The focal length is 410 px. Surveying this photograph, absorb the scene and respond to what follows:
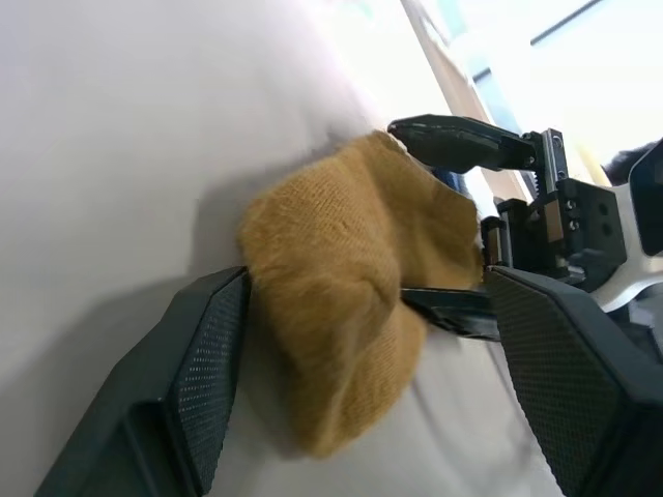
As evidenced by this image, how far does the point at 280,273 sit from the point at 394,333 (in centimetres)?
4.7

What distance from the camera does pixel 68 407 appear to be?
66mm

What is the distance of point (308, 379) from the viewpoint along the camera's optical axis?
91mm

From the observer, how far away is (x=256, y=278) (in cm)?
9.7

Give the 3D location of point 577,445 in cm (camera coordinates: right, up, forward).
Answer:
(4.0, -3.2, 6.5)

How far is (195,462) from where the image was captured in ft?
0.212

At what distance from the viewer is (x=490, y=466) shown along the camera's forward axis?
164mm

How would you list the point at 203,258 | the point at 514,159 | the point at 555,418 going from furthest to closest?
the point at 514,159
the point at 203,258
the point at 555,418

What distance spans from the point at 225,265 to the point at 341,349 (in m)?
0.034

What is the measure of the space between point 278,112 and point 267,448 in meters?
0.121

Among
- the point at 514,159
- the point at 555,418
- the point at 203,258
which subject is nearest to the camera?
the point at 555,418

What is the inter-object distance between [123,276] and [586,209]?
0.574ft

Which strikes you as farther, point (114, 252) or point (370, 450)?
point (370, 450)

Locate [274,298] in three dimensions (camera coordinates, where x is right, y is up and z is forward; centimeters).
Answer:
(-1.4, -1.1, 9.5)

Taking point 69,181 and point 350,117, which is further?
point 350,117

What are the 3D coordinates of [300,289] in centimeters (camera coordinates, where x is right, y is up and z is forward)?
(-0.7, -0.9, 9.3)

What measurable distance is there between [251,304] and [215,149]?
0.159 feet

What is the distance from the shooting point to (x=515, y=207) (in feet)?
0.627

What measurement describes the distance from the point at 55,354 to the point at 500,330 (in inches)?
3.60

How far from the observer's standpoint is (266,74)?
0.165m

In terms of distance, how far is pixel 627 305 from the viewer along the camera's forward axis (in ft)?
0.642

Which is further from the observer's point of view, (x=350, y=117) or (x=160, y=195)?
(x=350, y=117)

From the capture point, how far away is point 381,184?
16.6cm
